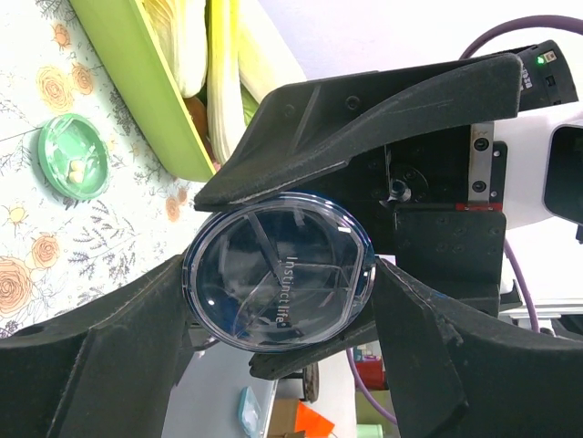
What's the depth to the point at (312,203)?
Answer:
12.6 centimetres
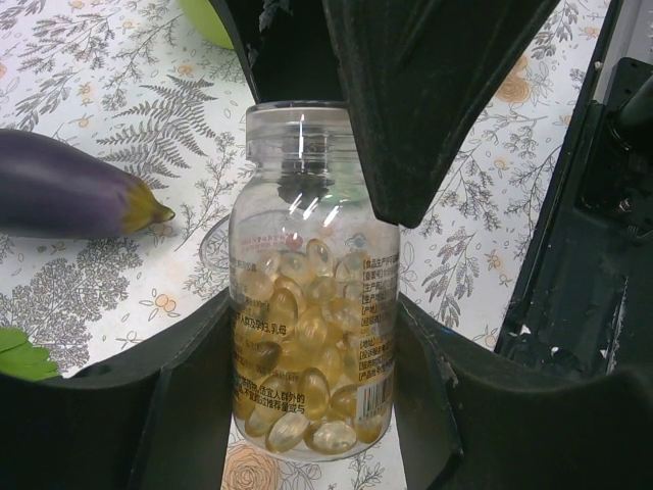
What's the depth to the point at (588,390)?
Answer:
4.0 centimetres
